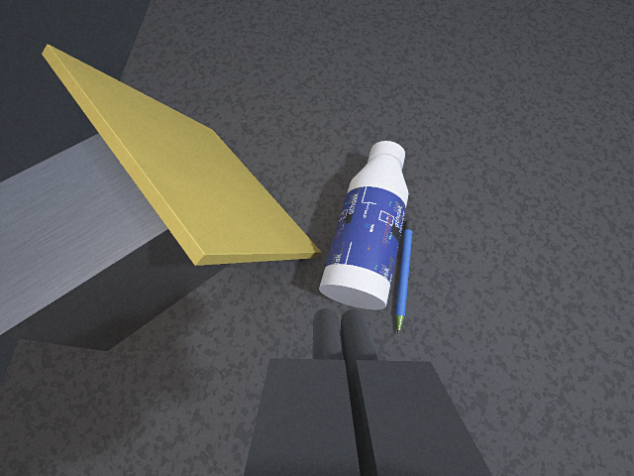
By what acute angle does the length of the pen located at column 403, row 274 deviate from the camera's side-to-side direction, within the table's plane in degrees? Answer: 78
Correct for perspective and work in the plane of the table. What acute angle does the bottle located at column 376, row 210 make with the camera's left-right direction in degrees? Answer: 74
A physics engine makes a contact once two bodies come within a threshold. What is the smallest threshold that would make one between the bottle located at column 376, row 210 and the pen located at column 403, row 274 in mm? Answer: 12
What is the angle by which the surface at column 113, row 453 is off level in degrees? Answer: 0
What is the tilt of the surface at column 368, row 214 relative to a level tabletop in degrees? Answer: 12
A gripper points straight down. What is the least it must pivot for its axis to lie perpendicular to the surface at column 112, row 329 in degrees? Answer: 90
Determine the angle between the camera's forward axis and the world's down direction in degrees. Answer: 24
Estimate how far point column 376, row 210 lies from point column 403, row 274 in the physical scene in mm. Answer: 60
